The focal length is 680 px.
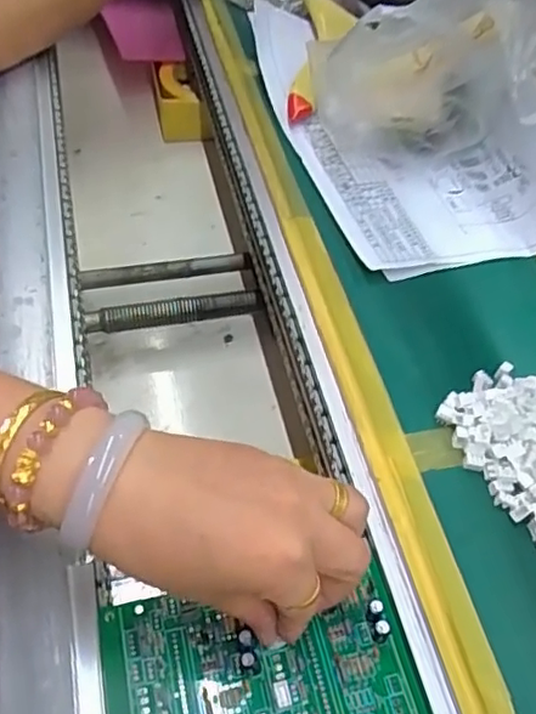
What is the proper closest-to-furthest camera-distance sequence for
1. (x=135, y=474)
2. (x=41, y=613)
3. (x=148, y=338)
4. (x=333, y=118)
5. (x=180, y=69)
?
(x=135, y=474) < (x=41, y=613) < (x=333, y=118) < (x=148, y=338) < (x=180, y=69)

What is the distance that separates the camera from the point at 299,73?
0.532 meters

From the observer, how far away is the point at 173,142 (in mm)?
698

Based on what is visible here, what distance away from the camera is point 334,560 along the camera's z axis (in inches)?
10.63

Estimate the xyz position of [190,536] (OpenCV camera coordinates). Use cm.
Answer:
(-2.8, 6.5, 24.6)

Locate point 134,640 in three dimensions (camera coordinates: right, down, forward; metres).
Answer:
(-0.061, 0.129, 0.307)

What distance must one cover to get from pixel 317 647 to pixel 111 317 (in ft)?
0.986

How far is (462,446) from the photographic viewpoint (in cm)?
36.2

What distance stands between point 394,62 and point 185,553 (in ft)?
1.271

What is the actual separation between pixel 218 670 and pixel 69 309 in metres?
0.236

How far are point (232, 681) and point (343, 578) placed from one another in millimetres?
73

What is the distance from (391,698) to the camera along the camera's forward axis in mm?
298

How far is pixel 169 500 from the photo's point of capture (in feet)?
0.817

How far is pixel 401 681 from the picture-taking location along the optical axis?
303 millimetres

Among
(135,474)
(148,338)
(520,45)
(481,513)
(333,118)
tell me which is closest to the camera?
(135,474)

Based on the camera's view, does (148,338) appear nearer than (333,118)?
No

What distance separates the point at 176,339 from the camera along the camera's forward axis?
0.552m

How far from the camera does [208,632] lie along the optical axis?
1.020 ft

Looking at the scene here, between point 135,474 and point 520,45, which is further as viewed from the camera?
point 520,45

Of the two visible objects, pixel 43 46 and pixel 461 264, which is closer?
pixel 461 264

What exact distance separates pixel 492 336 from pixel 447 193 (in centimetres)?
11.4

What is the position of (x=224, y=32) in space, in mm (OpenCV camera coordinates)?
(-40, -297, 630)

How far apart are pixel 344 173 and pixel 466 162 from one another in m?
0.103
